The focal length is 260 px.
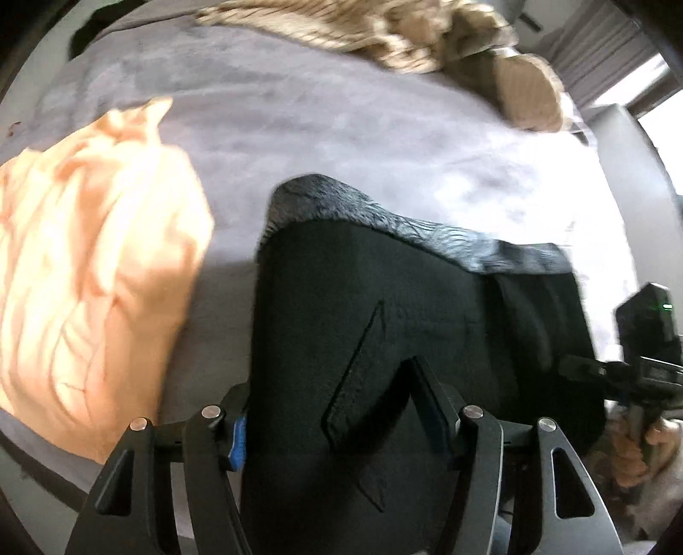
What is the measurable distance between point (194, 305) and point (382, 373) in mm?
139

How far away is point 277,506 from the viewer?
0.221ft

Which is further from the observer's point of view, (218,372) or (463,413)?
(218,372)

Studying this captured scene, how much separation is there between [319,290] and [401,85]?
1.198 feet

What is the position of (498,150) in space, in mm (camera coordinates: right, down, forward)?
(240, -217, 312)

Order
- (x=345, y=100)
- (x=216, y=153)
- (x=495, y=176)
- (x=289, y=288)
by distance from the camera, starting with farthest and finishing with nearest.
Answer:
(x=495, y=176) > (x=345, y=100) > (x=216, y=153) > (x=289, y=288)

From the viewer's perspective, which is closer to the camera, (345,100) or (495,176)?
(345,100)

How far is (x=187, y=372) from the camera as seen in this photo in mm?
156

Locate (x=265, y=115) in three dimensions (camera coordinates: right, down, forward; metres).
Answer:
(-0.078, -0.178, 0.216)

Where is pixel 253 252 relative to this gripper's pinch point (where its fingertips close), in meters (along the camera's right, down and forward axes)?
(-0.067, -0.065, 0.060)

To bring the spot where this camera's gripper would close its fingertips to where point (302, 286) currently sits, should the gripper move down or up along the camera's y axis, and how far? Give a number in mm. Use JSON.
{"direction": "up", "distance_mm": 37}

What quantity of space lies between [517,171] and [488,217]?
0.453 feet

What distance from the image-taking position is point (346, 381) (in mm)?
100

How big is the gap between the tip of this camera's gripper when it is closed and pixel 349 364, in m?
0.027

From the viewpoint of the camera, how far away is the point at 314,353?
99mm

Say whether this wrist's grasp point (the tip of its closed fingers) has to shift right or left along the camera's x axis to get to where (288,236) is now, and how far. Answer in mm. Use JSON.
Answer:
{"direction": "left", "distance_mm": 25}

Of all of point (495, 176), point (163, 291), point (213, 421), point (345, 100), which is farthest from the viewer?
point (495, 176)

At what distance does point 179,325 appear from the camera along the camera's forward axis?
160mm

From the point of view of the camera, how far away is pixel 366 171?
0.239 m

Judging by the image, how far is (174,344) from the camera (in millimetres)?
158

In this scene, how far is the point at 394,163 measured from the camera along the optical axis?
0.821 ft

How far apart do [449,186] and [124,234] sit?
32.3 cm

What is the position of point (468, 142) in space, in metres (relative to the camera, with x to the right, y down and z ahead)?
(0.173, -0.206, 0.293)

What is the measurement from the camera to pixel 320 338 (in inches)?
4.05

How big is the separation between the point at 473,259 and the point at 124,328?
0.269 meters

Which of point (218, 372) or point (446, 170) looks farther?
point (446, 170)

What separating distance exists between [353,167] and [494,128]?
31.2 centimetres
